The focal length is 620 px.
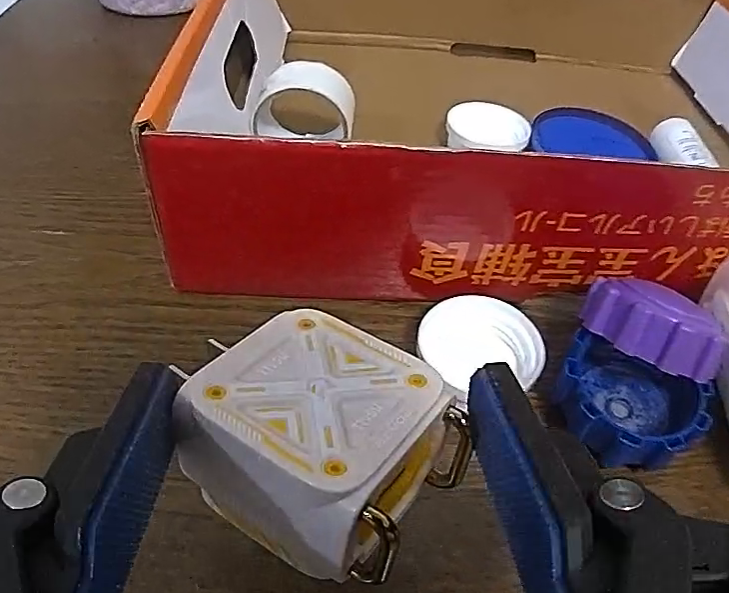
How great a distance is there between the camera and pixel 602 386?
0.197 metres

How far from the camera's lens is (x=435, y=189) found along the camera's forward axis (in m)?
0.180

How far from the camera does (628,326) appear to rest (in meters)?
0.175

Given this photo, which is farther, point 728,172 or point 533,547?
point 728,172

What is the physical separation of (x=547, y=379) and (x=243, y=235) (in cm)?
11.3

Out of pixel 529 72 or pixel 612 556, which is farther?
pixel 529 72

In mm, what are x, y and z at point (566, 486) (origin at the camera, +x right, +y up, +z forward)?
(29, -28, 82)

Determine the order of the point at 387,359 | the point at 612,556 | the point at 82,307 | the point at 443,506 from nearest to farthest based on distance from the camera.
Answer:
the point at 612,556, the point at 387,359, the point at 443,506, the point at 82,307

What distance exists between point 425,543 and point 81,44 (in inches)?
14.76

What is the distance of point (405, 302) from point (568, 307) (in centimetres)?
6.4

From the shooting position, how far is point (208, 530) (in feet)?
0.524

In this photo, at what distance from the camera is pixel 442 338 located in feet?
0.633

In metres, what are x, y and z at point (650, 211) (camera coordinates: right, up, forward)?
(0.096, 0.026, 0.188)

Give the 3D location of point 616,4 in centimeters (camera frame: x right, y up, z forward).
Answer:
(16.9, 18.4, 34.5)

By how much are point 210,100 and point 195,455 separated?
14.8 cm

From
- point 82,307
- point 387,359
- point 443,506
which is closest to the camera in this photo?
point 387,359

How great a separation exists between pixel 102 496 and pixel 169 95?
0.144 metres

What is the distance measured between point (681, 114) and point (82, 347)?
0.356m

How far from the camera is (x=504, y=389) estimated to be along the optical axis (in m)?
0.107

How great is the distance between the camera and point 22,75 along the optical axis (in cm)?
32.9

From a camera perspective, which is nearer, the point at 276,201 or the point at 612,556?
the point at 612,556

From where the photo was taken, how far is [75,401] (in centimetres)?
18.3

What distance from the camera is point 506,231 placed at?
19.4 cm
